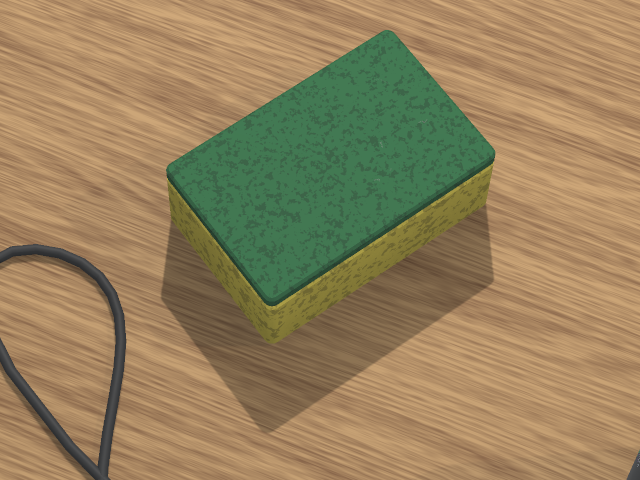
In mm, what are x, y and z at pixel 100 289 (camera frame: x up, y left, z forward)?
(-18, 81, 786)

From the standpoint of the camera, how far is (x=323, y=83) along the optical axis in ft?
2.557

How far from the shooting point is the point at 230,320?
2.565 ft

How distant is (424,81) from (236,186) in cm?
8.1

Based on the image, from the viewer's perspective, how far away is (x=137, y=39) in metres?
0.833

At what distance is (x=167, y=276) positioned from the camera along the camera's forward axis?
789 millimetres

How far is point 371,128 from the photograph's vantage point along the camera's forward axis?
2.531ft

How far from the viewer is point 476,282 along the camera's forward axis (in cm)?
79.0

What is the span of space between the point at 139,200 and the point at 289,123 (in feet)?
0.230

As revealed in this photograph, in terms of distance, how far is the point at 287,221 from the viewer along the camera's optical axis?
755 mm

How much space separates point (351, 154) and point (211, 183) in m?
0.052

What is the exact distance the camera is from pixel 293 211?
756 mm

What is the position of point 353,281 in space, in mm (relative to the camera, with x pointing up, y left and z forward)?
(-15, -12, 777)

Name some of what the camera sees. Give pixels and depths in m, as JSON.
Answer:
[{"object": "sponge", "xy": [329, 185], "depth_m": 0.761}]

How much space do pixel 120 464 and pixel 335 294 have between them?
99 millimetres
